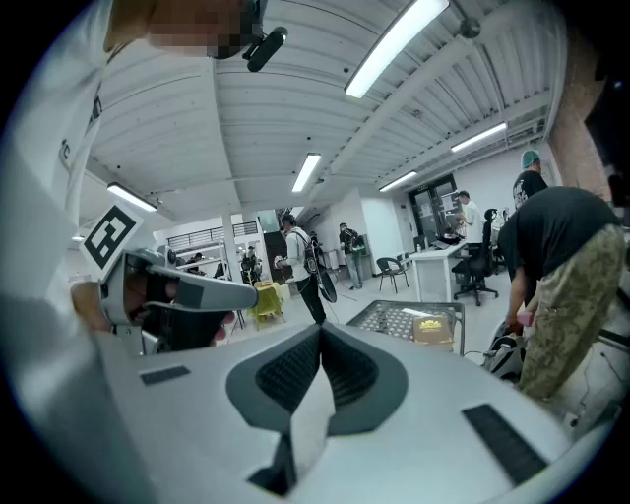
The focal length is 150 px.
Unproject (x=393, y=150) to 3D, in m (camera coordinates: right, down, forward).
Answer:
(1.557, -2.164, 2.660)

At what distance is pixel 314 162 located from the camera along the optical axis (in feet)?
6.872

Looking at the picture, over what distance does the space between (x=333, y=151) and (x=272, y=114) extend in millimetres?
1361

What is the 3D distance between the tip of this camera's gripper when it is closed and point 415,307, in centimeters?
100.0

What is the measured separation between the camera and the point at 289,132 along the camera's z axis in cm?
181.6

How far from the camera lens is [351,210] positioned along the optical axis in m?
4.597

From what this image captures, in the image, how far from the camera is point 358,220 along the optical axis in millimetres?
4413

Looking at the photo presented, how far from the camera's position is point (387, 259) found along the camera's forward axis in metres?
3.098

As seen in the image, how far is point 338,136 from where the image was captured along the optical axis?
2093mm

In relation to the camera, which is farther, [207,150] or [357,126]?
[357,126]

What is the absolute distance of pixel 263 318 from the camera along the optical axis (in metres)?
2.667

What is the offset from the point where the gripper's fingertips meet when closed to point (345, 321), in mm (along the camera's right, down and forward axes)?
(380, 1030, 2037)

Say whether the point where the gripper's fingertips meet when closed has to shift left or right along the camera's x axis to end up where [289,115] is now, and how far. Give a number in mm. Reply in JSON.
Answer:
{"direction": "left", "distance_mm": 390}

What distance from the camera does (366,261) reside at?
4.214 metres

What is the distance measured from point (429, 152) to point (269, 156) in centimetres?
350.8

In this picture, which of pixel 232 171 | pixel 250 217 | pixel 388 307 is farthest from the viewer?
pixel 250 217

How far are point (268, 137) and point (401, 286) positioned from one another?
3627mm

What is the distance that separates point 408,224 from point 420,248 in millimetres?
3532

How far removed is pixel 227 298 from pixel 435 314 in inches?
38.56

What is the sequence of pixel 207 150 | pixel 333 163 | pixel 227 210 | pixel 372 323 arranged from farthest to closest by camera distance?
pixel 227 210 > pixel 333 163 > pixel 207 150 > pixel 372 323

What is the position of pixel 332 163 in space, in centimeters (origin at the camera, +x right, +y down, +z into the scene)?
(24.3, -182.9, 287.1)

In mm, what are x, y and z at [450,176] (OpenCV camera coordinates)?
(4151, -2376, 3579)

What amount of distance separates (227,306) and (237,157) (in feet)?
9.158

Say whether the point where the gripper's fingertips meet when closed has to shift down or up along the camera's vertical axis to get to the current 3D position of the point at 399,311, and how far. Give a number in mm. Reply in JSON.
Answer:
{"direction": "down", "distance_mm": 338}

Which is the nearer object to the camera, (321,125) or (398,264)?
(321,125)

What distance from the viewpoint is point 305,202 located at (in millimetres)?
4448

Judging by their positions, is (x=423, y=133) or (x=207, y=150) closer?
(x=207, y=150)
